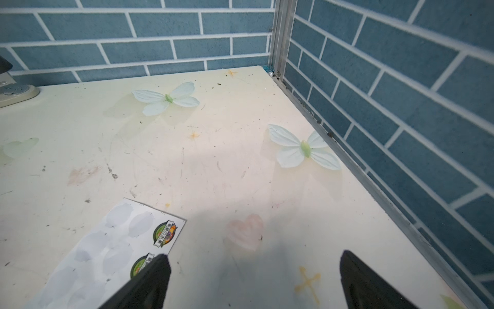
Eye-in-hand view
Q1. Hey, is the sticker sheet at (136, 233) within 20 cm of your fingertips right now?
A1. yes

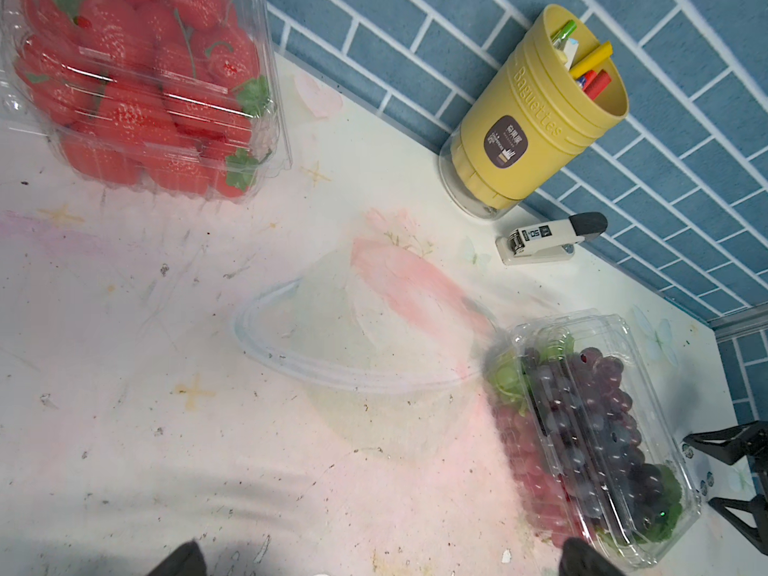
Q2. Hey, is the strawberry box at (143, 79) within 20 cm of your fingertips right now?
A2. no

